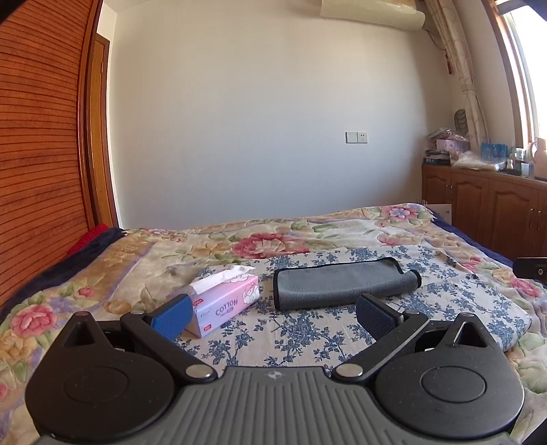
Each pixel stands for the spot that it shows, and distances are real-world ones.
[INFO] distance the spot at pixel [316, 328] to the spot at pixel [386, 257]: 304 mm
[INFO] depth at the spot at pixel [469, 268]: 524 mm
[INFO] the spot at pixel [388, 87] range from camera: 1545 mm
[INFO] the spot at pixel [386, 257] depth: 578 mm
